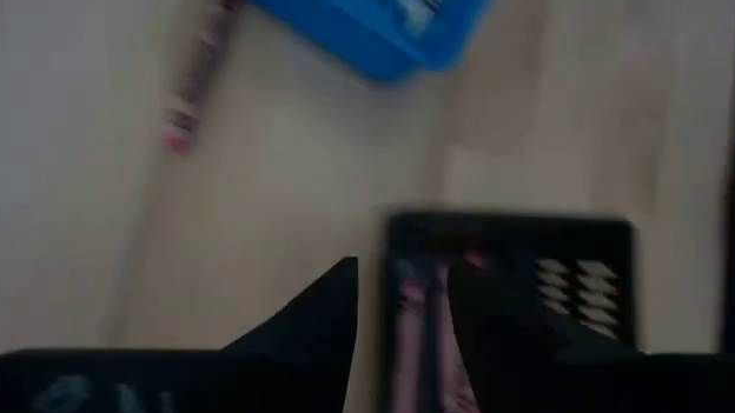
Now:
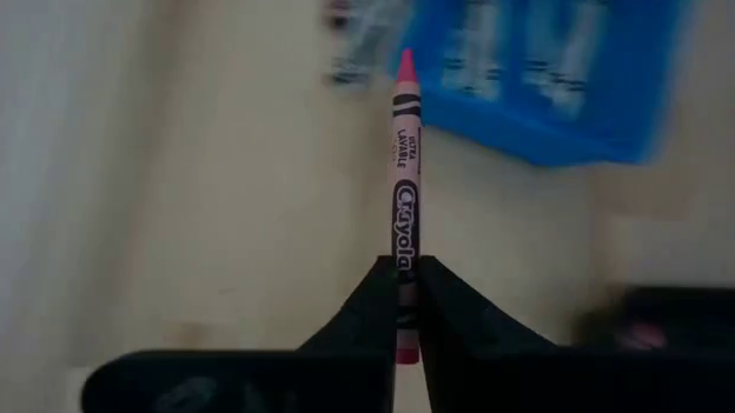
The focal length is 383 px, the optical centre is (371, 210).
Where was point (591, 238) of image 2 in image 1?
[433, 171]
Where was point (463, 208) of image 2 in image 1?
[301, 118]
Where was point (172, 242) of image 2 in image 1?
out of view
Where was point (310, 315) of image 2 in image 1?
[96, 210]
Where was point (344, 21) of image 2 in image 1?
out of view
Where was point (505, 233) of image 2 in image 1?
[344, 152]
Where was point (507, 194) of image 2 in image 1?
[353, 111]
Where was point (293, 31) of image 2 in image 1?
out of view
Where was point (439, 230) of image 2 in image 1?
[270, 136]
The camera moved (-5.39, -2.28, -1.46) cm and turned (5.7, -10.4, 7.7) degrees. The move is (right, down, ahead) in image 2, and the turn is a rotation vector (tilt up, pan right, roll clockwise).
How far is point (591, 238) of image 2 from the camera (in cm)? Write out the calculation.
Match in image 1: (433, 171)
Lens distortion: small
Without the rotation = (433, 171) rotated by (-5.7, 10.4, -7.7) degrees = (503, 195)
Disparity in x = 503 - 591 = -88 px
Pixels from centre = 503 - 371 = 132 px
Depth = (focal length * move right - pixels from centre * move ahead) / disparity = (383 * (-5.39) - 132 * (-1.46)) / (-88) = (-2064.37 - (-192.72)) / (-88) = -1871.65 / (-88) = 21.3 cm
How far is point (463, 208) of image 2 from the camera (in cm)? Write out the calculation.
Match in image 1: (301, 118)
Lens distortion: small
Without the rotation = (301, 118) rotated by (-5.7, 10.4, -7.7) degrees = (363, 164)
Disparity in x = 363 - 463 = -100 px
Pixels from centre = 363 - 371 = -8 px
Depth = (focal length * move right - pixels from centre * move ahead) / disparity = (383 * (-5.39) - (-8) * (-1.46)) / (-100) = (-2064.37 - 11.68) / (-100) = -2076.05 / (-100) = 20.8 cm
